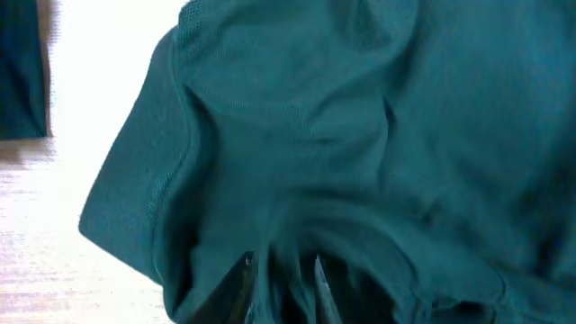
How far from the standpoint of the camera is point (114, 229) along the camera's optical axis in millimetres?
162

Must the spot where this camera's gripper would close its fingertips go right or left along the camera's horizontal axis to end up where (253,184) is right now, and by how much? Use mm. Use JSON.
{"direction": "left", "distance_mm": 20}

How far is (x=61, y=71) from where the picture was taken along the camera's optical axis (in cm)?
17.1

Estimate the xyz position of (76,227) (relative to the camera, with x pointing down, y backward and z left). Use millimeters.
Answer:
(42, -186, 137)

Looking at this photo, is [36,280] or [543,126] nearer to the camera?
[543,126]

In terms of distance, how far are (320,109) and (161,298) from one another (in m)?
0.160

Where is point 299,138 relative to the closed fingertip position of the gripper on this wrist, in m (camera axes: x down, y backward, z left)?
(-0.048, -0.073, -0.007)

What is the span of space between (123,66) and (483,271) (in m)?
0.241

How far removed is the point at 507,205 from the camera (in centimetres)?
17.0

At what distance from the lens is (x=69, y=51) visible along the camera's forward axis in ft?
0.555

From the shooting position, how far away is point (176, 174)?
0.530ft

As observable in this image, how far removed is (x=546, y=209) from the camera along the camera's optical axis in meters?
0.168

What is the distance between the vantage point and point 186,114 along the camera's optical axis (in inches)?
6.42

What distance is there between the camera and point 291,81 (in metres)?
0.163

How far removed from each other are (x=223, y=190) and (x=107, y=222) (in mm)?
66

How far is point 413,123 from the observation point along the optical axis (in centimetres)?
16.5

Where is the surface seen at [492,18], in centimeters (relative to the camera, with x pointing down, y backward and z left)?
(-7.7, -15.4, -10.9)

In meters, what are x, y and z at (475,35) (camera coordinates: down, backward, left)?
(-0.069, -0.156, -0.101)

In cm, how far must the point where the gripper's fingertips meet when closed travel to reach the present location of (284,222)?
7.7

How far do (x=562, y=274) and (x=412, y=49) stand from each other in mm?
156

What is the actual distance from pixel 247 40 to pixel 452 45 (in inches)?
4.39

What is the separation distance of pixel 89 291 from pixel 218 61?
17.3 cm

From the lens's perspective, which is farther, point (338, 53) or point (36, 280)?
point (36, 280)

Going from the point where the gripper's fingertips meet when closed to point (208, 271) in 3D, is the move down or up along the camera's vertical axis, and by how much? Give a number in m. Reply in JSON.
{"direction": "down", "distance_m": 0.032}
